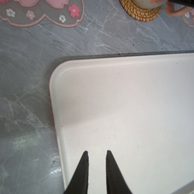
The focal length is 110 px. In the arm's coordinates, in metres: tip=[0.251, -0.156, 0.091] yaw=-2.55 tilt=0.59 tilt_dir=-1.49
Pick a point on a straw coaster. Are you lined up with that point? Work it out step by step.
Straw coaster: at (141, 14)
Spot straight below the gripper: (80, 132)
Gap right in the picture: about 0.110 m
Gap up in the picture: about 0.194 m
Picture right, in the arm's axes = (cos(yaw), sin(yaw)) = (cos(-2.55), sin(-2.55)) = (-0.830, -0.558)
Picture up, in the arm's axes = (-sin(yaw), cos(yaw)) = (0.558, -0.830)
Move = gap right * picture right + gap up * picture up = 0.110 * (-0.830, -0.558) + 0.194 * (0.558, -0.830) = (0.017, -0.222) m
New position = tip + move = (0.251, -0.156) + (0.017, -0.222) = (0.268, -0.378) m
Length of the move = sqrt(0.017^2 + (-0.222)^2) = 0.223 m
Lined up (within 0.02 m)? 0.223 >= 0.02, so no
